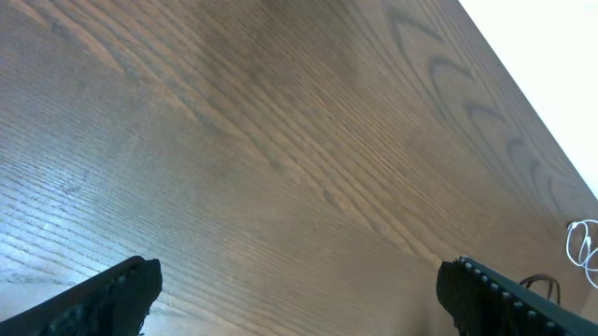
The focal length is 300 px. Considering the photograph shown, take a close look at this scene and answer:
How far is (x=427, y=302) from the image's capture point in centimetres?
49.2

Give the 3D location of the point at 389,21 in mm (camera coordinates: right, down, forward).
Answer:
(113, -188, 387)

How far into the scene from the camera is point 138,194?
284mm

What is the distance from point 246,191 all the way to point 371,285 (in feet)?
0.771

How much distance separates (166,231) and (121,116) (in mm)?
116

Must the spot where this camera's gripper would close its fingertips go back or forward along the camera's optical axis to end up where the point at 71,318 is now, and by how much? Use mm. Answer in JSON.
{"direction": "back", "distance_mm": 32}

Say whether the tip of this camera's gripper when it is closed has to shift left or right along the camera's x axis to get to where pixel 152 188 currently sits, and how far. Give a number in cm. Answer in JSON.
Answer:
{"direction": "left", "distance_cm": 14.1}

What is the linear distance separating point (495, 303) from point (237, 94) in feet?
0.941

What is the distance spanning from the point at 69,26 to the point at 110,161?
0.115m

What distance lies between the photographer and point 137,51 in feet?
0.883

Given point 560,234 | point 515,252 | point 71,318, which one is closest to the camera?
point 71,318

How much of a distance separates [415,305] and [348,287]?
5.71 inches

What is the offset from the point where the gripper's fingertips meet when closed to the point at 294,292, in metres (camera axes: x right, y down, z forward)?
(-0.007, 0.120, 0.281)

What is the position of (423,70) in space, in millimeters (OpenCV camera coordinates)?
(172, -137, 424)

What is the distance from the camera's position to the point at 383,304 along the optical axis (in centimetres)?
44.7

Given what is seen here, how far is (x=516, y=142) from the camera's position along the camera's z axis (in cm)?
54.6

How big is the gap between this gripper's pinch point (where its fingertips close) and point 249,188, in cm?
24.3

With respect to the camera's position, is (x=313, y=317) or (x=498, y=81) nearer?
(x=313, y=317)

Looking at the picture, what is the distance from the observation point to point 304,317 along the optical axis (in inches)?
15.22

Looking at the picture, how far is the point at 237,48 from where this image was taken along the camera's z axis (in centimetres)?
30.8

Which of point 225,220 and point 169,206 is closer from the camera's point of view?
point 169,206

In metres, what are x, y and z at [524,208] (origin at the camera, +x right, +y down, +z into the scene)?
(0.436, 0.078, 0.587)

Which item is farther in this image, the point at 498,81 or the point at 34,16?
the point at 498,81

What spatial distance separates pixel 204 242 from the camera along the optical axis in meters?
0.318

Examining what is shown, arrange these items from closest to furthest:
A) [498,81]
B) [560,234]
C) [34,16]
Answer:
[34,16] → [498,81] → [560,234]

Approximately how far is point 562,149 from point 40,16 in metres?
0.846

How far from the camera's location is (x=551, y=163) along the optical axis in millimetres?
610
